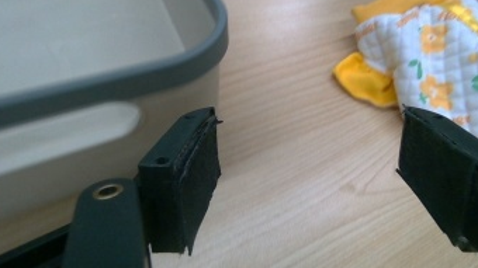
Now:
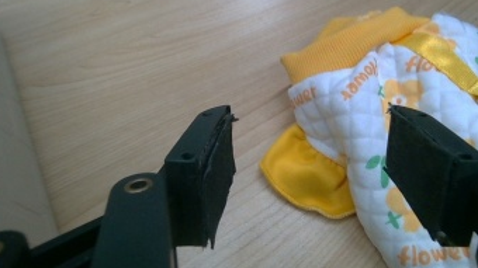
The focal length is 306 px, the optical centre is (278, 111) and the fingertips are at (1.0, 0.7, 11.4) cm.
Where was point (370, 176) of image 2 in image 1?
[410, 71]
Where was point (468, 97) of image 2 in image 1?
[477, 35]
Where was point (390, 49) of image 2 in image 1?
[427, 8]
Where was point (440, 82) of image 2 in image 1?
[459, 26]
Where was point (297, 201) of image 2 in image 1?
[356, 94]
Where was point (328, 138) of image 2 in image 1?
[380, 58]
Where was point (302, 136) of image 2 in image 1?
[362, 59]
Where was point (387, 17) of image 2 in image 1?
out of view
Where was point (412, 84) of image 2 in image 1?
[441, 28]
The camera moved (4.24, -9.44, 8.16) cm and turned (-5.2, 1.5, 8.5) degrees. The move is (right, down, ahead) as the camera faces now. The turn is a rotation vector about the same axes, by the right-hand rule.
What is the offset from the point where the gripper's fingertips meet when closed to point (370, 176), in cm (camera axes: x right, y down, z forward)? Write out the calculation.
In image 1: (410, 71)
Lens distortion: small
Corrected for the turn = (410, 71) rotated by (5.2, -1.5, -8.5) degrees = (394, 24)
Shift in y = 24 - 176 = -152 px
Pixels from centre = 24 - 111 = -87 px
Depth = (focal length × move down - pixels from centre × move ahead) / shift = (306 × (-9.44) - (-87) × 8.16) / (-152) = (-2888.64 - (-709.92)) / (-152) = -2178.72 / (-152) = 14.3 cm
Right of the camera = (x - centre x) × depth / focal length = (370 - 278) × 14.3 / 306 = 4.3 cm
Down from the camera = (y - centre y) × depth / focal length = (176 - 111) × 14.3 / 306 = 3.0 cm
From the fingertips = (right, down, depth) - fingertips = (4.3, 3.0, 14.3) - (1.0, 0.7, 11.4) = (3.3, 2.3, 2.9) cm
Between the fingers? no
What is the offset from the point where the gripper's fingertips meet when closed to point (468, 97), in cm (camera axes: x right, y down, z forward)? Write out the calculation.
In image 1: (477, 35)
Lens distortion: small
Corrected for the turn = (477, 35) rotated by (5.2, -1.5, -8.5) degrees = (456, -22)
Shift in y = -22 - 97 = -119 px
Pixels from centre = -22 - 111 = -133 px
Depth = (focal length × move down - pixels from centre × move ahead) / shift = (306 × (-9.44) - (-133) × 8.16) / (-119) = (-2888.64 - (-1085.28)) / (-119) = -1803.36 / (-119) = 15.2 cm
Right of the camera = (x - centre x) × depth / focal length = (468 - 278) × 15.2 / 306 = 9.4 cm
Down from the camera = (y - centre y) × depth / focal length = (97 - 111) × 15.2 / 306 = -0.7 cm
From the fingertips = (right, down, depth) - fingertips = (9.4, -0.7, 15.2) - (1.0, 0.7, 11.4) = (8.4, -1.4, 3.8) cm
Between the fingers? no
